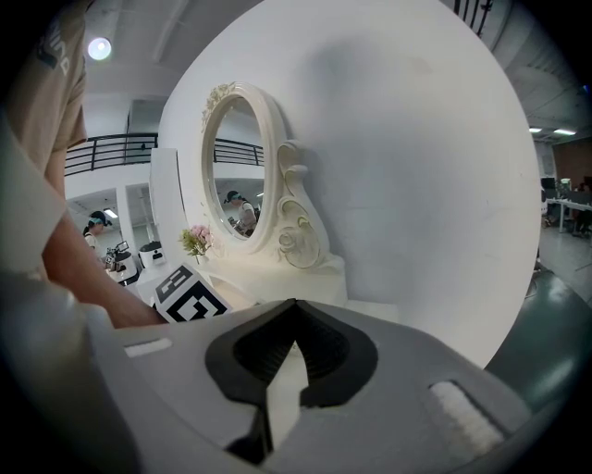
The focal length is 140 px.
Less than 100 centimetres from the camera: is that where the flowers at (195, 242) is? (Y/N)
Y

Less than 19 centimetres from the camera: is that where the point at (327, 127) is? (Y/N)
N

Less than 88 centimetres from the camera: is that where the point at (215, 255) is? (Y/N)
Y

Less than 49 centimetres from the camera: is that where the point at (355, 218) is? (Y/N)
Y

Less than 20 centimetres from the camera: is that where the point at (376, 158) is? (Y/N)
N

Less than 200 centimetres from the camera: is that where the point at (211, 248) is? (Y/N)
Y

